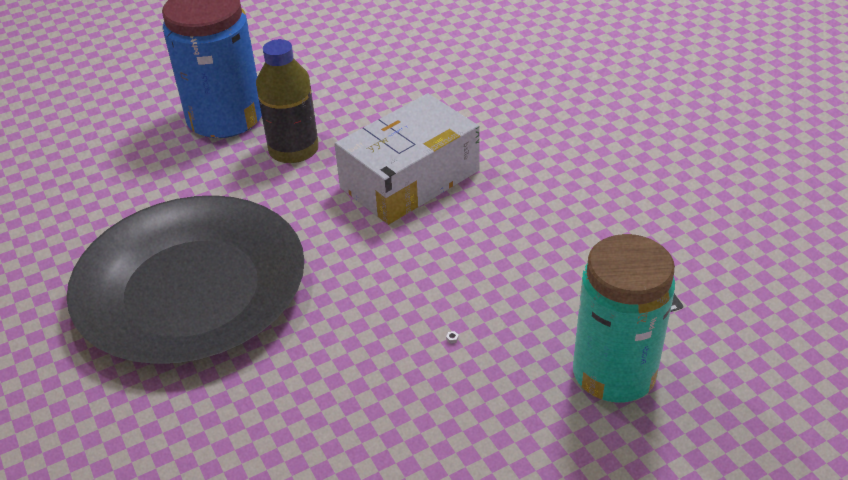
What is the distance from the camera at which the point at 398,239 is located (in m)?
0.96

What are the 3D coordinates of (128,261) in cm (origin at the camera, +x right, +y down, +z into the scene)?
(-28.6, 2.1, 94.5)

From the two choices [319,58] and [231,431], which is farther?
[319,58]

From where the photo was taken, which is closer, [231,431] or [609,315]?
[609,315]

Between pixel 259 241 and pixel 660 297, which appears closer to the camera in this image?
pixel 660 297

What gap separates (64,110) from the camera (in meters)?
1.15

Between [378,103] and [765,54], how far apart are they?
47.3 centimetres

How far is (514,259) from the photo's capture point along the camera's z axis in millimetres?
939

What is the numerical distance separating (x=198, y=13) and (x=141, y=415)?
42.7 centimetres

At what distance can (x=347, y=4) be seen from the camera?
130.2 cm

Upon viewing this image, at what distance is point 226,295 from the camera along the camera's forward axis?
2.993 ft

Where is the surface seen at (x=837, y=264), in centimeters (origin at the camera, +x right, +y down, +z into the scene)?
(38.9, 2.3, 91.9)

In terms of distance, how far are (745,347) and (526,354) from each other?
0.19 metres

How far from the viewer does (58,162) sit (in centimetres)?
107.5

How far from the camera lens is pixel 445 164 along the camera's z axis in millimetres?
992

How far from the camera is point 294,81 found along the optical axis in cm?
100.0
